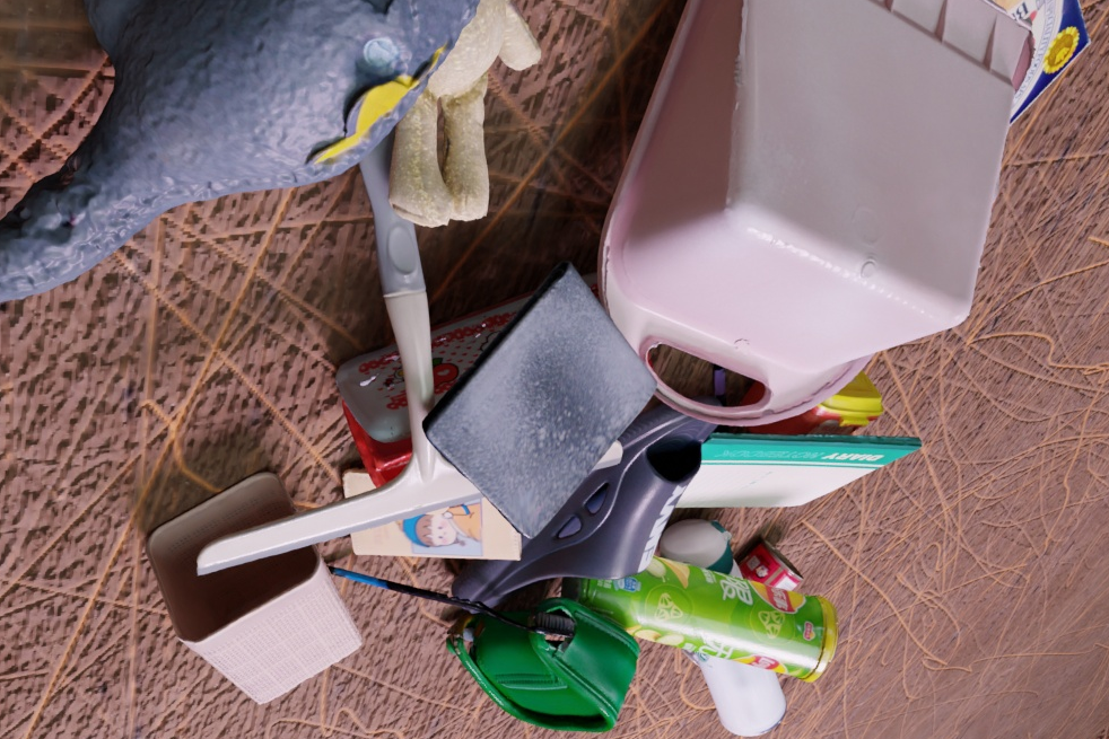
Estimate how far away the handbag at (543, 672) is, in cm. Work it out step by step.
Edges: (448, 649), (640, 649)
True size parallel to the image plane ≈ 15.1 cm
Size in the image = 640 − 448 = 192 px
Focal length ≈ 1040 px
Depth = focal length × true size / size in the image = 1040 × 15.1 / 192 = 81.8 cm
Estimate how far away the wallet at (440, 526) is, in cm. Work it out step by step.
Edges: (350, 535), (521, 542)
True size parallel to the image plane ≈ 11.4 cm
Size in the image = √((521 − 350)² + (542 − 535)²) = 171 px
Depth = focal length × true size / size in the image = 1040 × 11.4 / 171 = 69.3 cm
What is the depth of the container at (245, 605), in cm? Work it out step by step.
Edges: (198, 504), (295, 687)
True size parallel to the image plane ≈ 12.9 cm
Size in the image = √((295 − 198)² + (687 − 504)²) = 207 px
Depth = focal length × true size / size in the image = 1040 × 12.9 / 207 = 64.8 cm
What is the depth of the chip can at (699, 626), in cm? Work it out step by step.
Edges: (563, 581), (835, 649)
True size parallel to the image plane ≈ 23.1 cm
Size in the image = √((835 − 563)² + (649 − 581)²) = 280 px
Depth = focal length × true size / size in the image = 1040 × 23.1 / 280 = 85.8 cm
